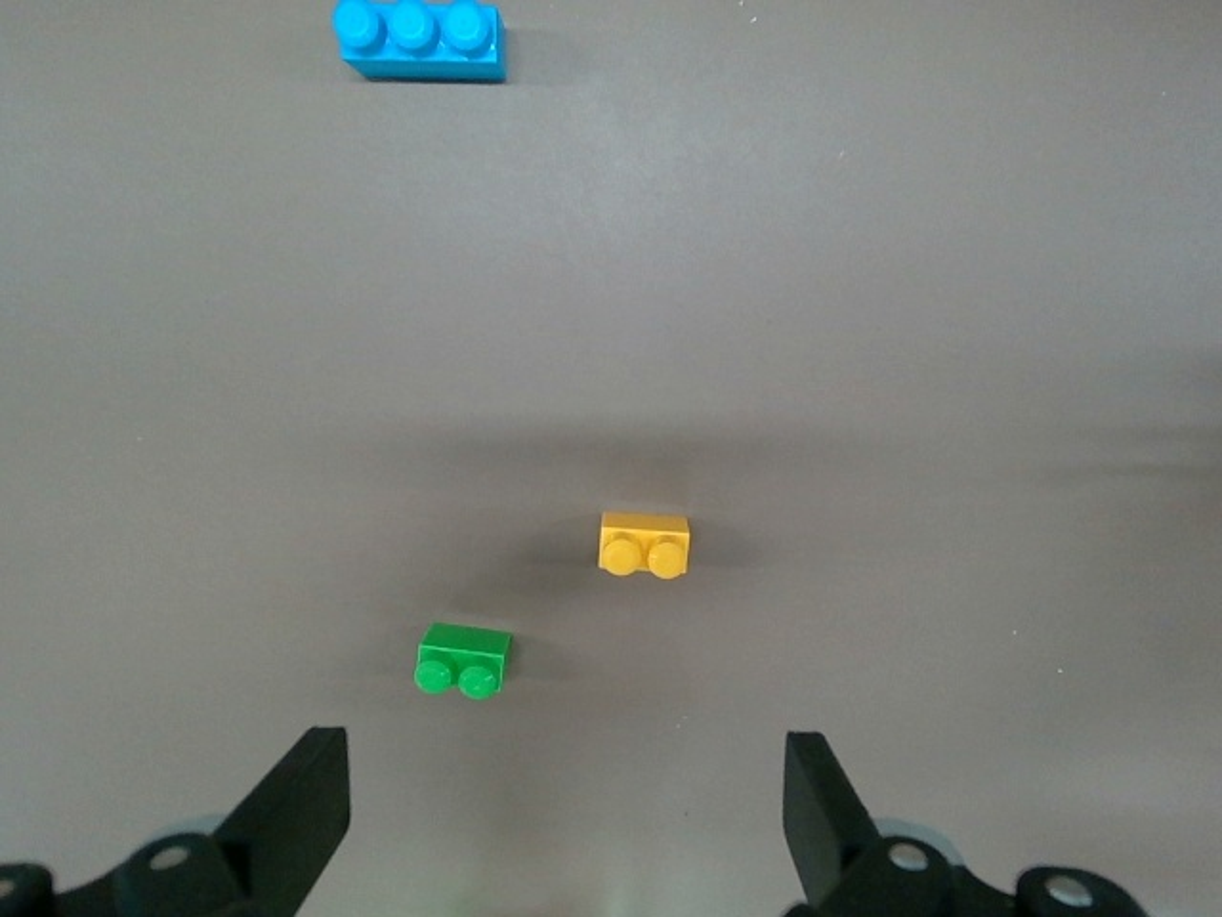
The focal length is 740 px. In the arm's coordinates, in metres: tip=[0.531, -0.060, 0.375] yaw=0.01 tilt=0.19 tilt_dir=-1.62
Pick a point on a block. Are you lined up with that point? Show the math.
Block: pixel (409, 39)
Where the gripper would land: (606, 408)
Offset right in the image ≈ -0.108 m
Offset up in the image ≈ 0.232 m
Image right, in the arm's axes = (cos(yaw), sin(yaw)) = (cos(0.01), sin(0.01)) = (1.000, 0.010)
Image up, in the arm's axes = (-sin(yaw), cos(yaw)) = (-0.010, 1.000)
Move = offset right * image right + offset up * image up = -0.108 * (1.000, 0.010) + 0.232 * (-0.010, 1.000) = (-0.110, 0.231) m
Goal = tip + move = (0.531, -0.060) + (-0.110, 0.231) = (0.421, 0.171) m
Distance to move = sqrt((-0.110)^2 + 0.231^2) = 0.256 m
Lined up (within 0.02 m)? 0.256 >= 0.02, so no
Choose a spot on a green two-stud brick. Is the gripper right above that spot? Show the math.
Green two-stud brick: pixel (468, 658)
Where the gripper would land: (606, 408)
Offset right in the image ≈ -0.104 m
Offset up in the image ≈ -0.172 m
Image right, in the arm's axes = (cos(yaw), sin(yaw)) = (cos(0.01), sin(0.01)) = (1.000, 0.010)
Image up, in the arm's axes = (-sin(yaw), cos(yaw)) = (-0.010, 1.000)
Move = offset right * image right + offset up * image up = -0.104 * (1.000, 0.010) + (-0.172) * (-0.010, 1.000) = (-0.102, -0.173) m
Goal = tip + move = (0.531, -0.060) + (-0.102, -0.173) = (0.429, -0.233) m
Distance to move = sqrt((-0.102)^2 + (-0.173)^2) = 0.201 m
Lined up (within 0.02 m)? 0.201 >= 0.02, so no
